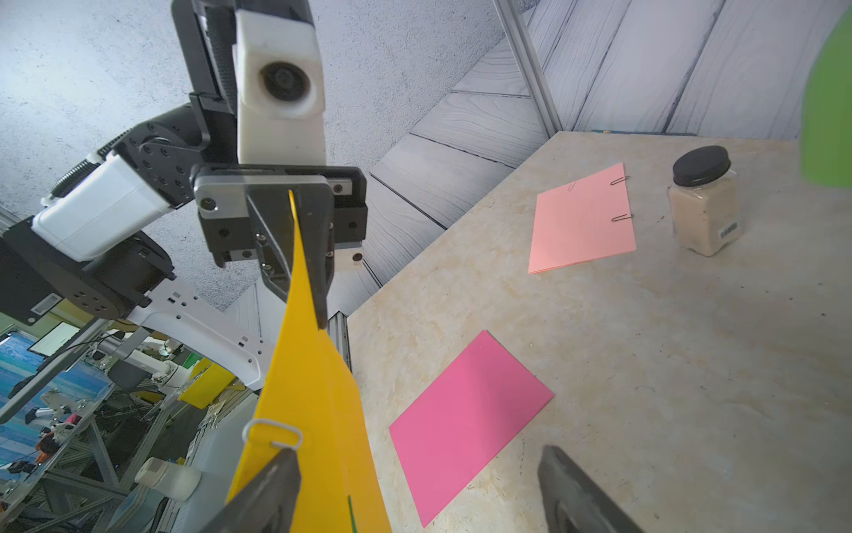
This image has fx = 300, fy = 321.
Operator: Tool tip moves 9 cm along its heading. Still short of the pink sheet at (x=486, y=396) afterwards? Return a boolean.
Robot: True
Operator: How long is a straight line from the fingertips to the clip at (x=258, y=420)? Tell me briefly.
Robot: The clip at (x=258, y=420) lies roughly 5.0 cm from the fingertips.
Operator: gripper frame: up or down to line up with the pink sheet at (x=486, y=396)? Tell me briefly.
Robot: It's down in the gripper's frame.
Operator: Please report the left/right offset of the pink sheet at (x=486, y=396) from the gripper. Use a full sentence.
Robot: The horizontal offset in the image from the tool tip to the pink sheet at (x=486, y=396) is 8.3 cm to the right.
